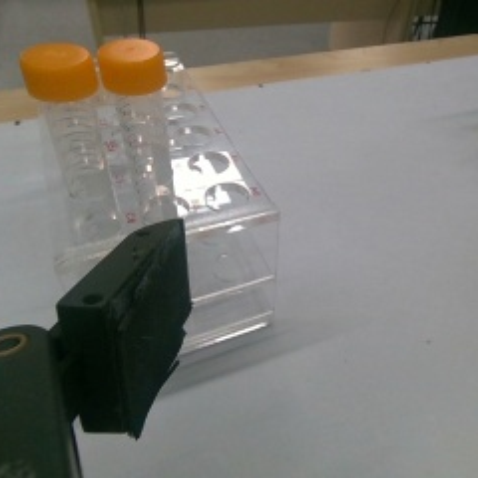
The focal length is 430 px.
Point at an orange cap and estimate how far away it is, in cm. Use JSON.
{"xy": [130, 56], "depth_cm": 13.7}
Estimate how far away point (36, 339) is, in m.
0.06
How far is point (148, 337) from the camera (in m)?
0.07
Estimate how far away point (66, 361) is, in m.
0.06
